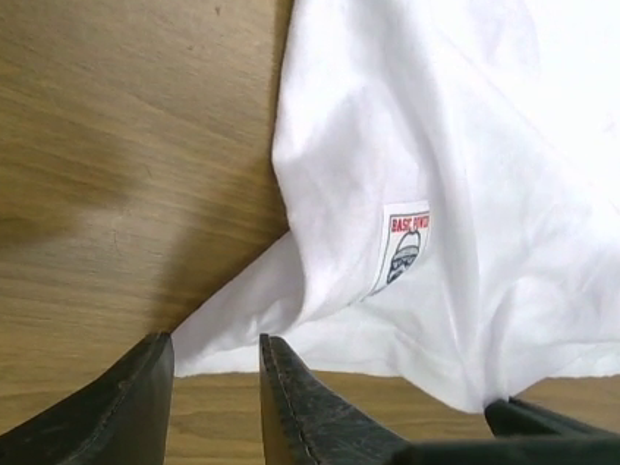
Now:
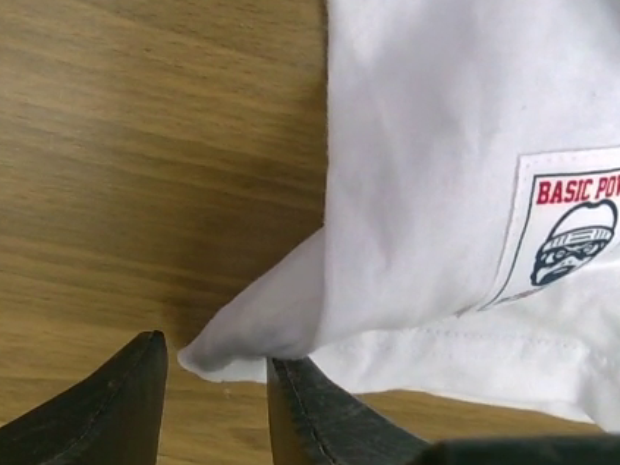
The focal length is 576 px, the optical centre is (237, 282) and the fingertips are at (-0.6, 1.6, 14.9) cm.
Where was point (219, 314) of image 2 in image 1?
[190, 319]
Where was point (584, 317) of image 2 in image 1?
[396, 307]
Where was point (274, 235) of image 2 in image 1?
[224, 259]
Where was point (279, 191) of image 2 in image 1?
[231, 228]
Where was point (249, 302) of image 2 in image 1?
[229, 303]
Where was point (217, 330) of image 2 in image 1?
[198, 329]
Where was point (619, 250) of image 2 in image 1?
[418, 263]
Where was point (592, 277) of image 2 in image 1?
[403, 282]
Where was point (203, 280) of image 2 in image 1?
[172, 296]
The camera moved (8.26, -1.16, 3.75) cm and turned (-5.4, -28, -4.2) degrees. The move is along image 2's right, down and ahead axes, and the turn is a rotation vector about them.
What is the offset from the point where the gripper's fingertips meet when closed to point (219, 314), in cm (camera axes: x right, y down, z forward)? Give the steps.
Same point in image 1: (190, 319)
Lens distortion: small
Without the rotation = (190, 319) rotated by (5.4, 28, 4.2) degrees = (484, 272)
Disparity in x = 484 - 219 = 265 px
Pixels from centre = 484 - 237 = 247 px
Depth = (focal length * move right - pixels from centre * move ahead) / disparity = (576 * 8.26 - 247 * 3.75) / 265 = (4757.76 - 926.25) / 265 = 3831.51 / 265 = 14.5 cm
Right of the camera = (x - centre x) * depth / focal length = (219 - 237) * 14.5 / 576 = -0.5 cm
Down from the camera = (y - centre y) * depth / focal length = (314 - 282) * 14.5 / 576 = 0.8 cm
Offset = (right, down, depth) - fingertips = (-0.5, 0.8, 14.5) - (-0.6, 1.6, 14.9) = (0.1, -0.8, -0.4) cm
Between the fingers? yes
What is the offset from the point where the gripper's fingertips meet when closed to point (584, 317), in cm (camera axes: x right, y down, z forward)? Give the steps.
Same point in image 1: (396, 307)
Lens distortion: small
Without the rotation = (396, 307) rotated by (5.4, 28, 4.2) degrees = (781, 279)
Disparity in x = 781 - 584 = 197 px
Pixels from centre = 781 - 237 = 544 px
Depth = (focal length * move right - pixels from centre * move ahead) / disparity = (576 * 8.26 - 544 * 3.75) / 197 = (4757.76 - 2040) / 197 = 2717.76 / 197 = 13.8 cm
Right of the camera = (x - centre x) * depth / focal length = (584 - 237) * 13.8 / 576 = 8.3 cm
Down from the camera = (y - centre y) * depth / focal length = (317 - 282) * 13.8 / 576 = 0.8 cm
Offset = (right, down, depth) - fingertips = (8.3, 0.8, 13.8) - (-0.6, 1.6, 14.9) = (8.9, -0.8, -1.1) cm
Between the fingers? no
